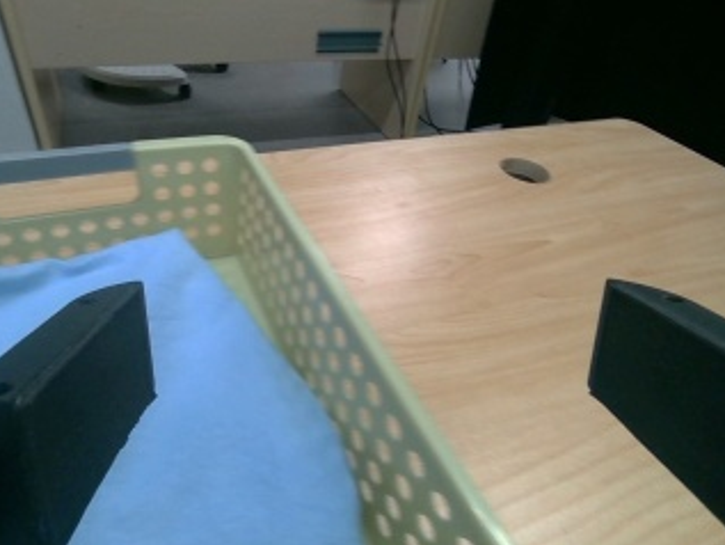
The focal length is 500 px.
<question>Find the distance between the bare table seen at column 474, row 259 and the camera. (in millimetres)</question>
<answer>Around 381 mm.</answer>
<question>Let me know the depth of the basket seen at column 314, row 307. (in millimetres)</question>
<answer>Around 227 mm.</answer>
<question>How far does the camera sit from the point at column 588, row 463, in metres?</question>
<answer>Around 0.263 m.</answer>
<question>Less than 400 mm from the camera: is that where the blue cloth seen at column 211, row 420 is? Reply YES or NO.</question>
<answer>YES.</answer>
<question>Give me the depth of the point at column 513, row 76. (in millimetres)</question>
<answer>Around 1530 mm.</answer>
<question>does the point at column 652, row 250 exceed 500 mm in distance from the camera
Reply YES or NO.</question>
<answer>NO.</answer>
